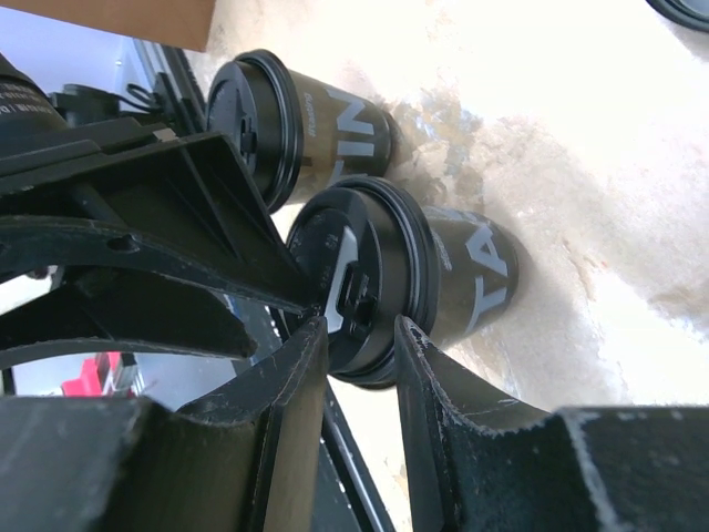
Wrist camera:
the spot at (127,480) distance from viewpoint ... 3.3 cm.
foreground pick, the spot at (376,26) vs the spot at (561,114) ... The spot at (561,114).
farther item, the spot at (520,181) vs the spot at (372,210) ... The spot at (520,181).
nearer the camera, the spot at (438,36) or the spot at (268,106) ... The spot at (268,106).
